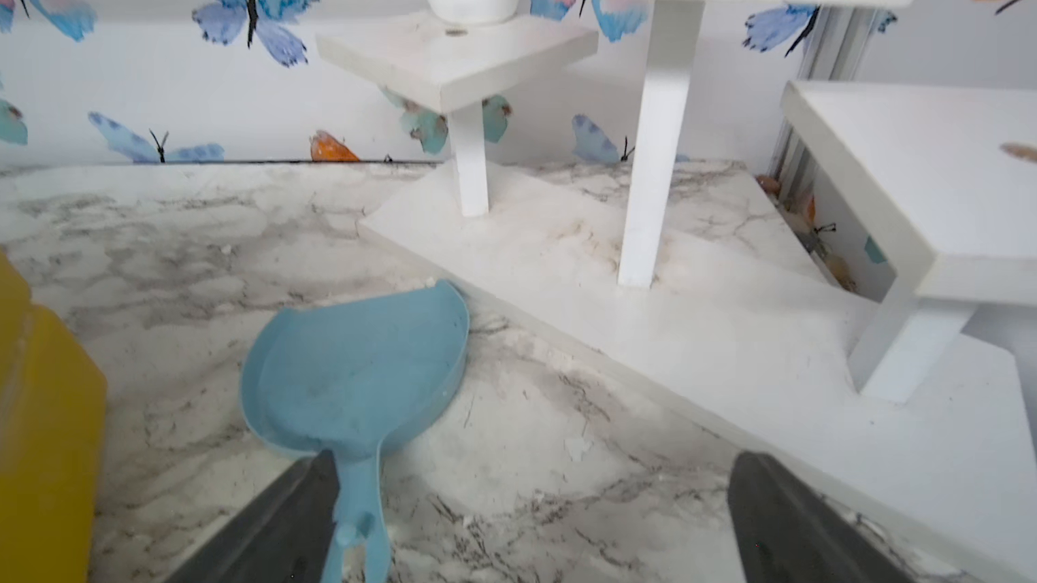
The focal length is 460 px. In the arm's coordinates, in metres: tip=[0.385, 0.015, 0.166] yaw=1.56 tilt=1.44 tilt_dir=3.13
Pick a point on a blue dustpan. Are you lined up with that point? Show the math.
Blue dustpan: pixel (352, 371)
Spot straight below the gripper: below the image
Offset right in the image ≈ -0.114 m
Offset up in the image ≈ 0.149 m
Image right, in the arm's axes = (cos(yaw), sin(yaw)) = (cos(1.56), sin(1.56)) = (0.011, 1.000)
Image up, in the arm's axes = (-sin(yaw), cos(yaw)) = (-1.000, 0.011)
Move = offset right × image right + offset up × image up = -0.114 × (0.011, 1.000) + 0.149 × (-1.000, 0.011) = (-0.150, -0.112) m
Goal = tip + move = (0.385, 0.015) + (-0.150, -0.112) = (0.235, -0.097) m
Length of the move = √((-0.150)² + (-0.112)²) = 0.187 m
Lined up (within 0.02 m)? 0.187 ≥ 0.02, so no
